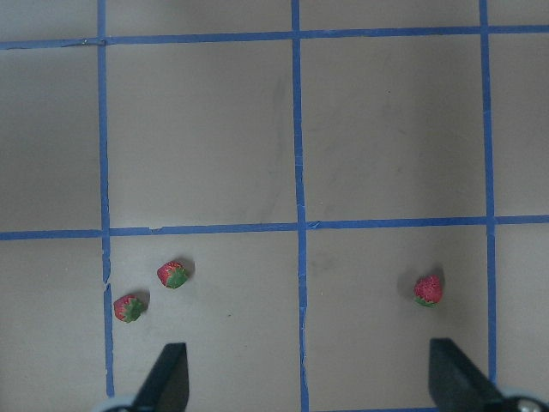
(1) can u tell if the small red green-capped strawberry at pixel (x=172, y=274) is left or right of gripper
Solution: left
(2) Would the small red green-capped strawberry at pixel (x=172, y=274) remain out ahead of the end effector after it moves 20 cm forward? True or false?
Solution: true
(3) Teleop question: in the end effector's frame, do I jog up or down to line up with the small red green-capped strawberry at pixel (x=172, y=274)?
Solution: down
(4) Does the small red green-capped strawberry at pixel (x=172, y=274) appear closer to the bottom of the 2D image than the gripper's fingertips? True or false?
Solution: false
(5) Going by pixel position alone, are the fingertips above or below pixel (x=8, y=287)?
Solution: below
